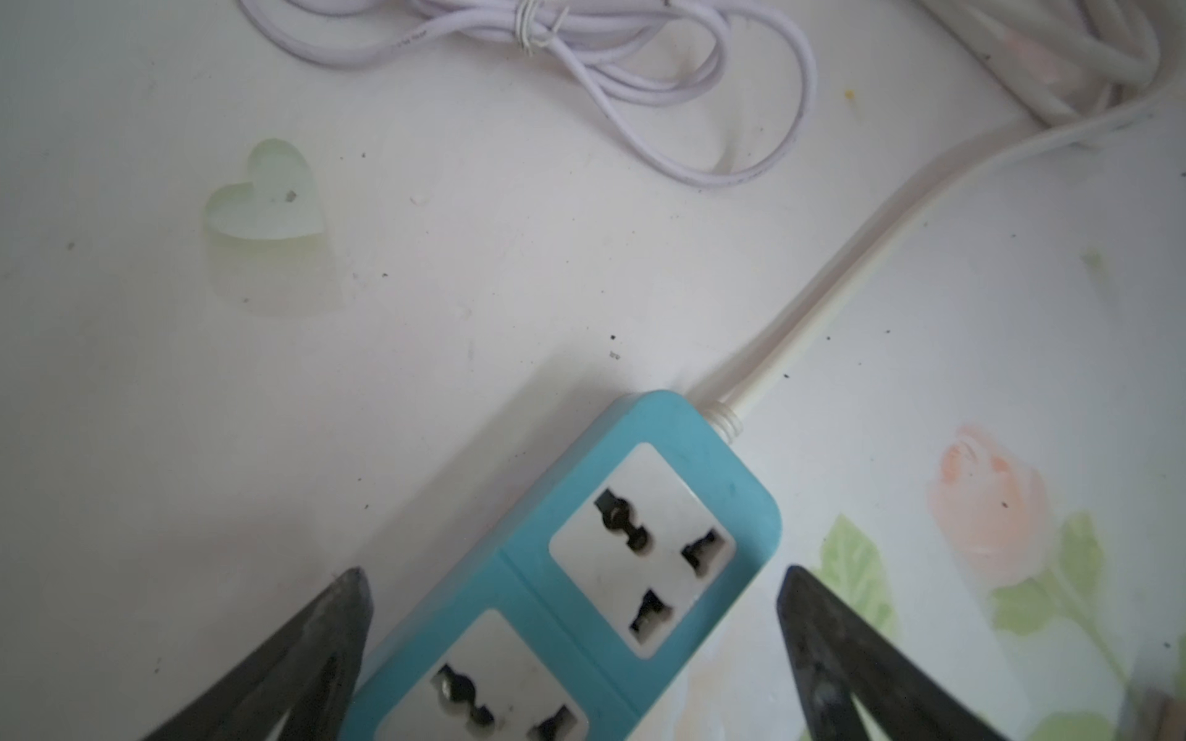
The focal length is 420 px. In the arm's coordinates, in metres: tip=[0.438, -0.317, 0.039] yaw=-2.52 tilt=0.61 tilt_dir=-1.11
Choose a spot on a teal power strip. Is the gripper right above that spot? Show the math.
Teal power strip: pixel (642, 552)
Going straight down, the gripper lands at: (579, 586)
Gap right in the picture ≈ 0.017 m
Gap up in the picture ≈ 0.006 m
Picture right, in the arm's axes = (cos(yaw), sin(yaw)) = (cos(-2.52), sin(-2.52)) = (-0.813, -0.582)
Picture up, in the arm's axes = (-sin(yaw), cos(yaw)) = (0.582, -0.813)
Move = gap right × picture right + gap up × picture up = 0.017 × (-0.813, -0.582) + 0.006 × (0.582, -0.813) = (-0.010, -0.015) m
New position = tip + move = (0.438, -0.317) + (-0.010, -0.015) = (0.428, -0.332) m
Length of the move = √((-0.010)² + (-0.015)²) = 0.018 m
Lined up (within 0.02 m)? 0.018 < 0.02, so yes
